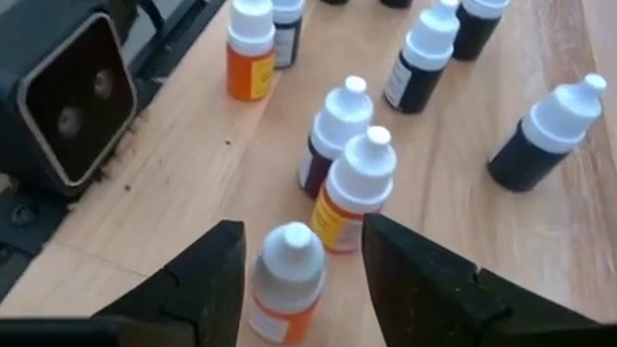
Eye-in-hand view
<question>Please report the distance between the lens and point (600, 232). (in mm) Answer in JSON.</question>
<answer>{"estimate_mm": 167}</answer>
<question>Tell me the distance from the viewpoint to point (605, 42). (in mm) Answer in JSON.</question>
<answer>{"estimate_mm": 242}</answer>
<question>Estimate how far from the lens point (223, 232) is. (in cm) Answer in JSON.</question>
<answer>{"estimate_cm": 9.4}</answer>
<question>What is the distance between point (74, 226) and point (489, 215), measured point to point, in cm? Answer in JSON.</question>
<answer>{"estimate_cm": 14.1}</answer>
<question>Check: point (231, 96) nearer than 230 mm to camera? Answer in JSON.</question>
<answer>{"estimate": true}</answer>
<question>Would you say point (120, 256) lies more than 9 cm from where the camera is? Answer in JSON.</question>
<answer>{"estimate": true}</answer>
